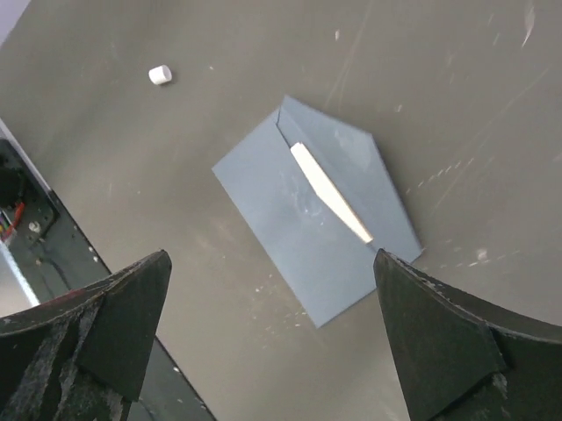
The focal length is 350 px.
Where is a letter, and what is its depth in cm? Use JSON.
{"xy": [325, 182], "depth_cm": 36.1}
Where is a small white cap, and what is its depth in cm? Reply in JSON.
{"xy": [159, 74], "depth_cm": 44.0}
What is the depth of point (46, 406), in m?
0.07
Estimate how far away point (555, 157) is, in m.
0.29
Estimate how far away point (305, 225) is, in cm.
36.2
